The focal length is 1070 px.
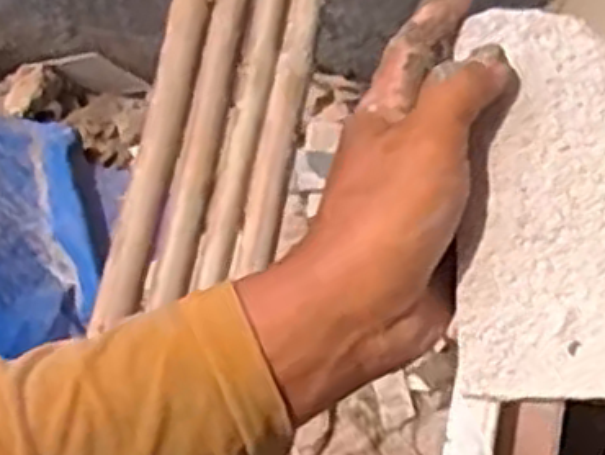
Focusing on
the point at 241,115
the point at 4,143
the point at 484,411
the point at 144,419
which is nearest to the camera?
the point at 144,419

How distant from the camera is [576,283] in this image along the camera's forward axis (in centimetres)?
37.0

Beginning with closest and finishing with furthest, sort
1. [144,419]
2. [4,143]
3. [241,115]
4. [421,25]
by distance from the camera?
[144,419], [421,25], [241,115], [4,143]

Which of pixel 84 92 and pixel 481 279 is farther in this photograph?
pixel 84 92

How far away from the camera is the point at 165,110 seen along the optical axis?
141.0cm

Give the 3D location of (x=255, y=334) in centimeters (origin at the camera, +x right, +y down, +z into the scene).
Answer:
(-1.6, 3.6, 35.7)

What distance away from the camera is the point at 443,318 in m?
0.379

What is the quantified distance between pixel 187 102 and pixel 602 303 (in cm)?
111.9

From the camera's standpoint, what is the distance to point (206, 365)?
1.174 feet

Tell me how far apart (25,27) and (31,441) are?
2.423 m

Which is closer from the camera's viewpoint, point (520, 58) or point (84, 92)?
point (520, 58)

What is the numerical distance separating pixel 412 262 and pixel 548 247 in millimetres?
53

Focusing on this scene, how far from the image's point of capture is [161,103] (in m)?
1.409

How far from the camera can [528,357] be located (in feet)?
1.206

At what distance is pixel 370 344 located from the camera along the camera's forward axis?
1.192 feet

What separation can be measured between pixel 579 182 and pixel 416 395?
1988mm

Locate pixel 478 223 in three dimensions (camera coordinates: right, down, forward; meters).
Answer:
(0.062, -0.002, 0.379)

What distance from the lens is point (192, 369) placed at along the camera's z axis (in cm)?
35.7

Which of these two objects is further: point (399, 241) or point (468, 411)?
point (468, 411)

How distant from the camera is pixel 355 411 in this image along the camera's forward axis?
2358 mm

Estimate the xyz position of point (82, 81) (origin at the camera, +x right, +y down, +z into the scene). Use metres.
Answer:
(-0.573, -0.381, 2.740)

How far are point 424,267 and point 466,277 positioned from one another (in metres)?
0.024

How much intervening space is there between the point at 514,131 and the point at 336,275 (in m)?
0.089
